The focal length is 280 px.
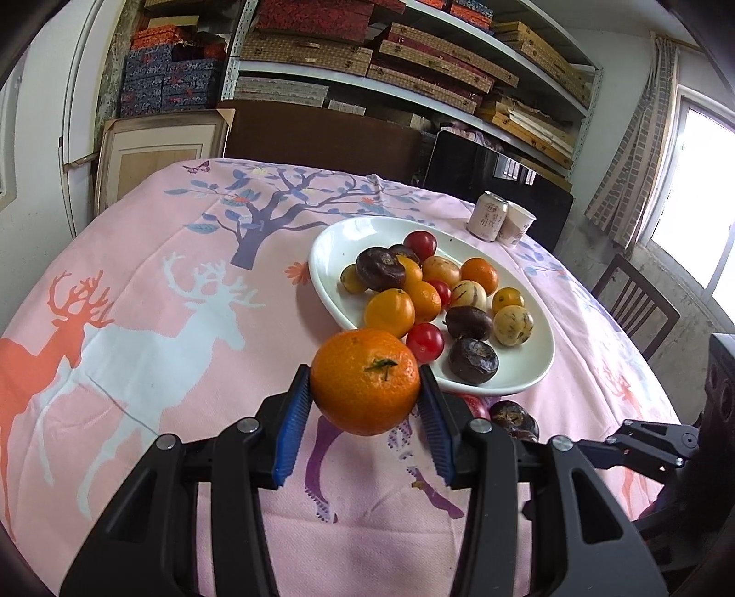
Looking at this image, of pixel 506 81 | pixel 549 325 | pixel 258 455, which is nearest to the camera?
pixel 258 455

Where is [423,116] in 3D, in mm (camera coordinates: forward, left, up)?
(1149, -294, 911)

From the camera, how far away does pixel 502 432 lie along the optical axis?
71 millimetres

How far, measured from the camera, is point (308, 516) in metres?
0.110

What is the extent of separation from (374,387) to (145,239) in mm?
290

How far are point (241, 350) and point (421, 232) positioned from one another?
0.760 feet

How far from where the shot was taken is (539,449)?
67 mm

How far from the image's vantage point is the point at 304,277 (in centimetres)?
26.4

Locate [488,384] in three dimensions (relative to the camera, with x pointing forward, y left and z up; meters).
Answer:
(0.200, -0.098, -0.064)

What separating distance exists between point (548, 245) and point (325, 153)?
134.8 centimetres

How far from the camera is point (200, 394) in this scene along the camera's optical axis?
14.2 centimetres

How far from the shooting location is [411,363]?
108 mm

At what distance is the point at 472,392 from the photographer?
0.530 ft

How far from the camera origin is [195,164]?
1.537 feet

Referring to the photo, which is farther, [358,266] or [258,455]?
[358,266]

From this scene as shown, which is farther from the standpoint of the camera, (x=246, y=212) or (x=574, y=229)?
(x=574, y=229)

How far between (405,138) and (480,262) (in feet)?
3.417
